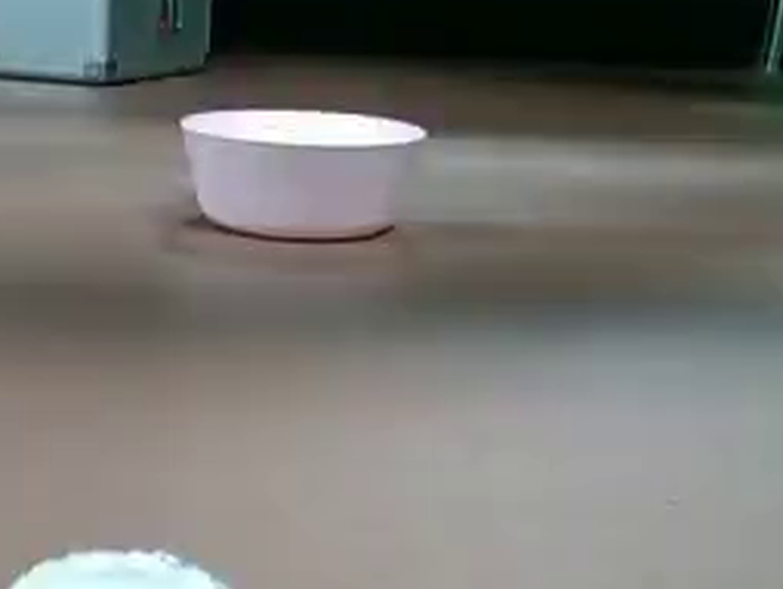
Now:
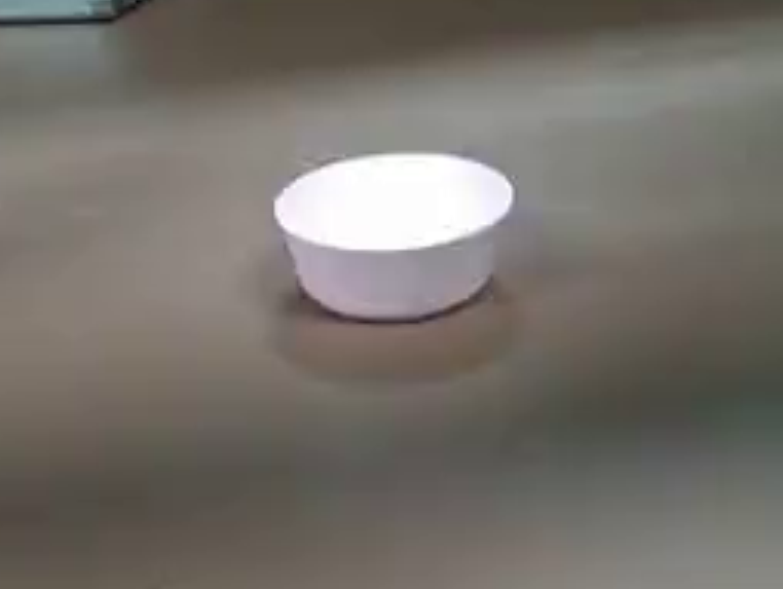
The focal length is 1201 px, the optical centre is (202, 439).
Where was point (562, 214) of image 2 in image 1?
[487, 210]
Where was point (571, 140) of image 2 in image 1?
[514, 179]
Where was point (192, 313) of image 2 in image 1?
[83, 217]
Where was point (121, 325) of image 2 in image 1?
[6, 214]
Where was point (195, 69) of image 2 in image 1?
[166, 112]
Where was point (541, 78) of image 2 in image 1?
[498, 149]
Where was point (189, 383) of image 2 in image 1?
[54, 249]
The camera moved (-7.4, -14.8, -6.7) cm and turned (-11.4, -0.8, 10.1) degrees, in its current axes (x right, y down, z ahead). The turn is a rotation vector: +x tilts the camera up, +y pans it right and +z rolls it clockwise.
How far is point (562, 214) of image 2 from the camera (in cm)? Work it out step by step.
Match in image 1: (487, 210)
Lens distortion: small
Corrected for the turn = (487, 210) rotated by (11.4, 0.8, -10.1) degrees = (454, -104)
Shift in y = -104 - 214 = -318 px
Pixels from centre = -104 - 439 = -543 px
Depth = (focal length * move down - pixels from centre * move ahead) / shift = (1201 * (-14.8) - (-543) * (-6.7)) / (-318) = (-17774.8 - 3638.1) / (-318) = -21412.9 / (-318) = 67.3 cm
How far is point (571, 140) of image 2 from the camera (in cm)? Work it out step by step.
Match in image 1: (514, 179)
Lens distortion: small
Corrected for the turn = (514, 179) rotated by (11.4, 0.8, -10.1) degrees = (479, -144)
Shift in y = -144 - 140 = -284 px
Pixels from centre = -144 - 439 = -583 px
Depth = (focal length * move down - pixels from centre * move ahead) / shift = (1201 * (-14.8) - (-583) * (-6.7)) / (-284) = (-17774.8 - 3906.1) / (-284) = -21680.9 / (-284) = 76.3 cm
